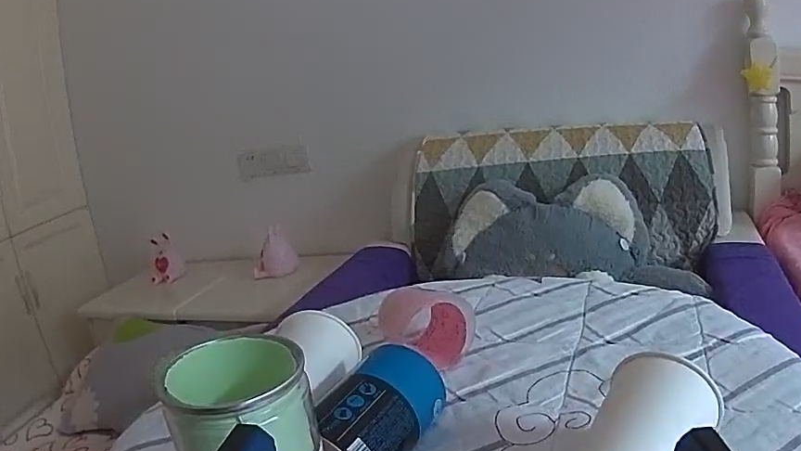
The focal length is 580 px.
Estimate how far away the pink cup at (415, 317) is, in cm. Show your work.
True size ≈ 8.2 cm
Endpoints: (383, 301), (468, 343)
Size in pixels = √((468 - 383)² + (343 - 301)²) = 95 px
Distance from the camera = focal length × true size / size in pixels = 580 × 8.2 / 95 = 50.1 cm
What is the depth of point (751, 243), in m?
1.048
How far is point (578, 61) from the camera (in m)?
1.269
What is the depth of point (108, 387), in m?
1.177
